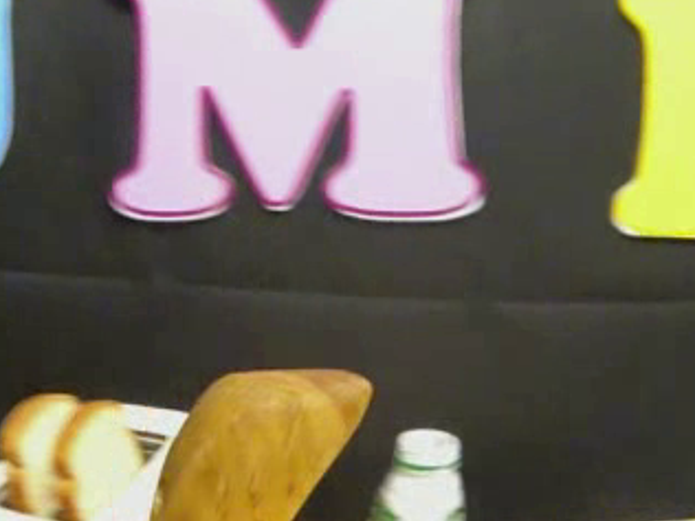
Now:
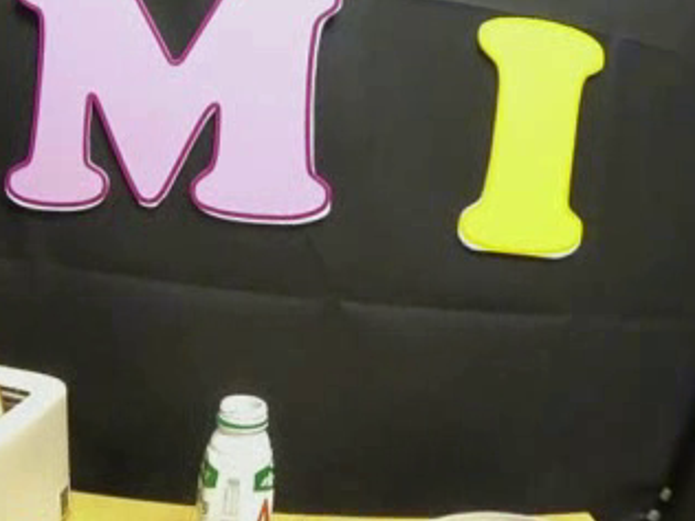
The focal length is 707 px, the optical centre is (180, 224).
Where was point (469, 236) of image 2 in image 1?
[624, 220]
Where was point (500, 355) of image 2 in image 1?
[658, 350]
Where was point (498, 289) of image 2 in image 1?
[652, 276]
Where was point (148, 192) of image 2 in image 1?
[276, 193]
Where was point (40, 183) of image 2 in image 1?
[153, 191]
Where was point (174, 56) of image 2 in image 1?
[295, 38]
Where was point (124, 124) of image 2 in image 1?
[243, 118]
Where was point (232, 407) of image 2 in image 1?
[411, 446]
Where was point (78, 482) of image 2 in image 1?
hidden
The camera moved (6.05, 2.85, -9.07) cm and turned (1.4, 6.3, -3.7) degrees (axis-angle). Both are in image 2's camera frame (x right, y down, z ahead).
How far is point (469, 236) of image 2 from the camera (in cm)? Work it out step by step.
Same point in image 1: (624, 220)
Lens distortion: too large to triangulate
Depth ≈ 78.8 cm
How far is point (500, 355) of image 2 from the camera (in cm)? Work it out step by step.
Same point in image 1: (658, 350)
Lens distortion: too large to triangulate
Depth ≈ 79.6 cm
